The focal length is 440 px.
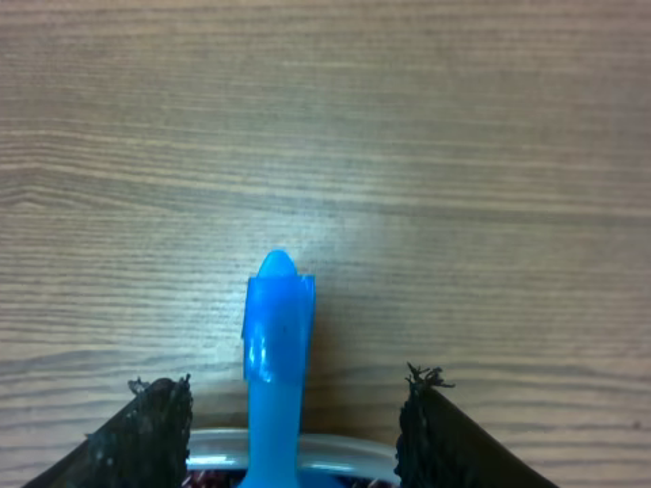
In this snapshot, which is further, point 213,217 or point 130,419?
point 213,217

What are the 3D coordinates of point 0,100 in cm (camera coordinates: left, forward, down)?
(19.1, 24.6, -8.4)

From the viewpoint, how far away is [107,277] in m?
0.238

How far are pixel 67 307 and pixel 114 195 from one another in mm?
67

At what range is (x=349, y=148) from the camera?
254 mm

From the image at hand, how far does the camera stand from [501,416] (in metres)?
0.241

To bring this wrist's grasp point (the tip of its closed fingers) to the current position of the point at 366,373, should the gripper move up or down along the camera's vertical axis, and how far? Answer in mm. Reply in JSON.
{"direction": "down", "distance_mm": 36}

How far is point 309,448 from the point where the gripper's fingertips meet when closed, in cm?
8.7

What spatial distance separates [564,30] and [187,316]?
278mm

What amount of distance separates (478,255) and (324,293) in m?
0.088

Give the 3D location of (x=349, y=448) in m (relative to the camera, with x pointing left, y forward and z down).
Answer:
(-0.009, 0.170, 0.079)

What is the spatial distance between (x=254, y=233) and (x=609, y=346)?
0.205 metres

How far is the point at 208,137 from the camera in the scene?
250 mm

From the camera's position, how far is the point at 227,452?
164 millimetres

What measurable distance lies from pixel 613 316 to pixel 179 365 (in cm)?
24.0

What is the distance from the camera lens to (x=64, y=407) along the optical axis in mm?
229

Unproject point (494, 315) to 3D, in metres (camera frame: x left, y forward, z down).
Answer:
(-0.093, 0.247, 0.039)

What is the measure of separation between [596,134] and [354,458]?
22.7cm

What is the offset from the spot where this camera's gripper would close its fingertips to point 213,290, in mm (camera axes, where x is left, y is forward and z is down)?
(57, 146, -9)

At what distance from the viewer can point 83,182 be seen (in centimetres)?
24.3

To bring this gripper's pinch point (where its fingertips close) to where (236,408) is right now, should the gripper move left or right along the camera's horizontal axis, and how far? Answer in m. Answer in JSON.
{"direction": "left", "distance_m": 0.042}

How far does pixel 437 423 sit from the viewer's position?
0.076 meters

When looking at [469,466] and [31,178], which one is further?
[31,178]

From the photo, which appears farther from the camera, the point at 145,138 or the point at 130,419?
the point at 145,138

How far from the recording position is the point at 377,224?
0.250 meters
